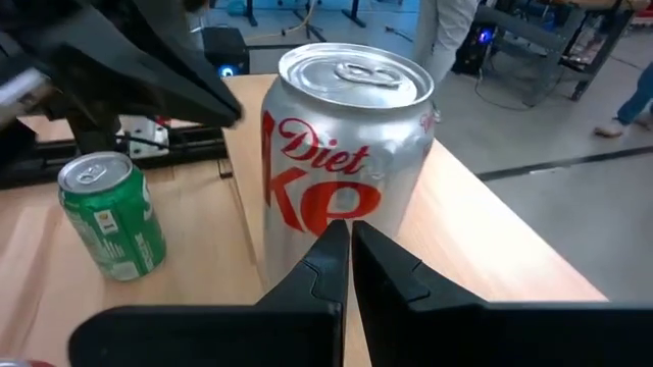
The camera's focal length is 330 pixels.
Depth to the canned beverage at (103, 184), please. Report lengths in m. ~0.269 m
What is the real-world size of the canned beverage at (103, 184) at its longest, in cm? ~12.6 cm
